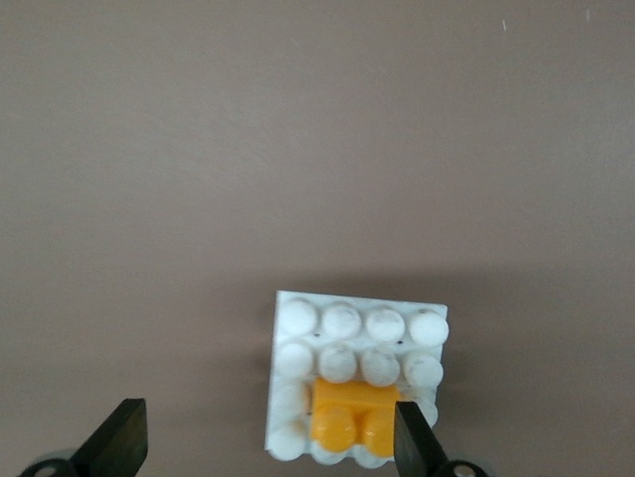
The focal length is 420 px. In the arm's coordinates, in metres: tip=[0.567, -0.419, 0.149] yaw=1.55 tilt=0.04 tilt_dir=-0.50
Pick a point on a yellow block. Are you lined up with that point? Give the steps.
Yellow block: at (355, 415)
Where the gripper would land: (288, 314)
Error right in the picture ≈ 0.045 m
Error up in the picture ≈ -0.065 m
Picture right, in the arm's axes = (cos(yaw), sin(yaw)) = (cos(1.55), sin(1.55)) = (0.021, 1.000)
Picture up, in the arm's axes = (-sin(yaw), cos(yaw)) = (-1.000, 0.021)
Move = error right × picture right + error up × picture up = 0.045 × (0.021, 1.000) + (-0.065) × (-1.000, 0.021) = (0.066, 0.044) m
Goal = tip + move = (0.567, -0.419) + (0.066, 0.044) = (0.633, -0.375) m
Distance to move = √(0.066² + 0.044²) = 0.079 m
Lined up (within 0.02 m)? 0.079 ≥ 0.02, so no
